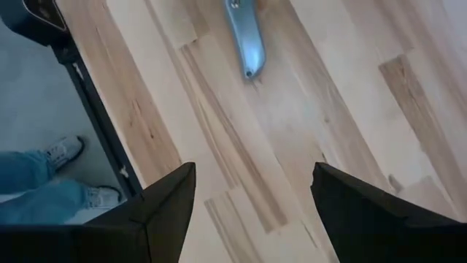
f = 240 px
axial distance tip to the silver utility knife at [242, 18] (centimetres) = 16.2
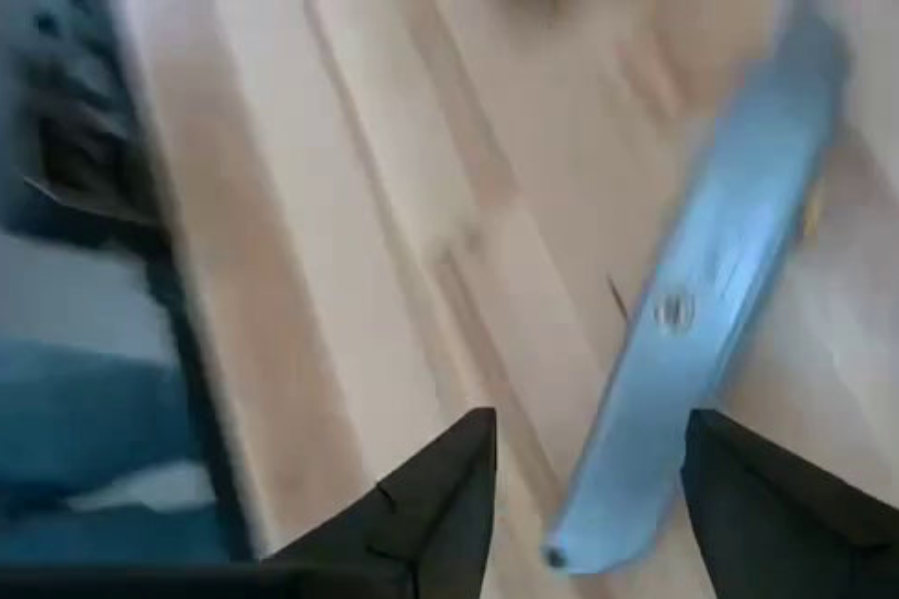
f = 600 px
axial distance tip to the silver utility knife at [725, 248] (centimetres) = 4.4
